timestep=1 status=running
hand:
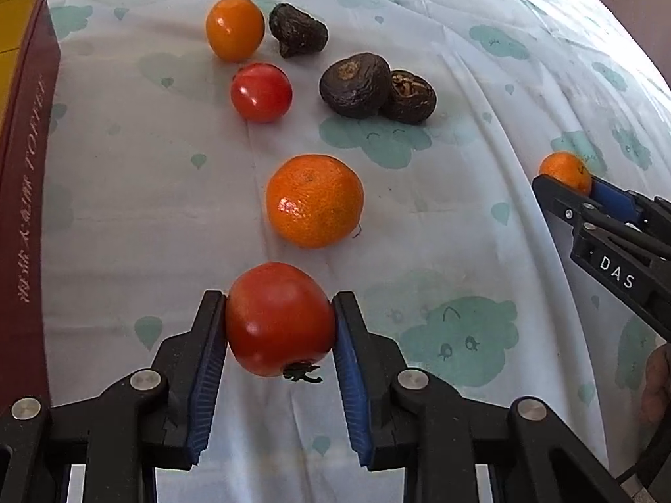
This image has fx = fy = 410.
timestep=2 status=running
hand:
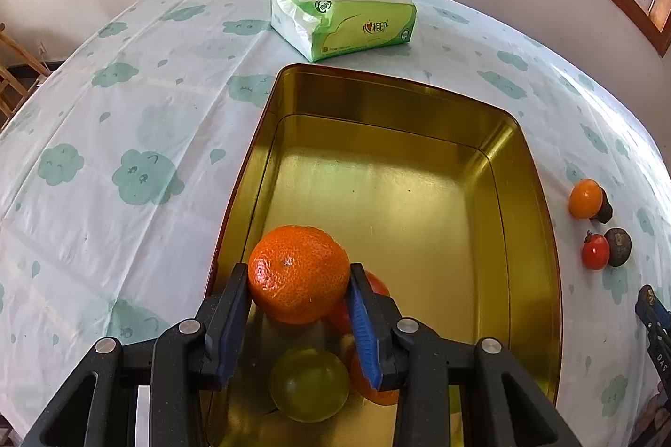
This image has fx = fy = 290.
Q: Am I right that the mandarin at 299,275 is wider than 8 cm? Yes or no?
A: no
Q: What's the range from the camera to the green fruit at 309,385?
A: 10.2 cm
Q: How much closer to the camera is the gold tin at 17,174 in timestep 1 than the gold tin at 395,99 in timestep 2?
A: 4.3 cm
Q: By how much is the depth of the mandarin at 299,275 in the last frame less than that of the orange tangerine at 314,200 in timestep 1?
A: 5.8 cm
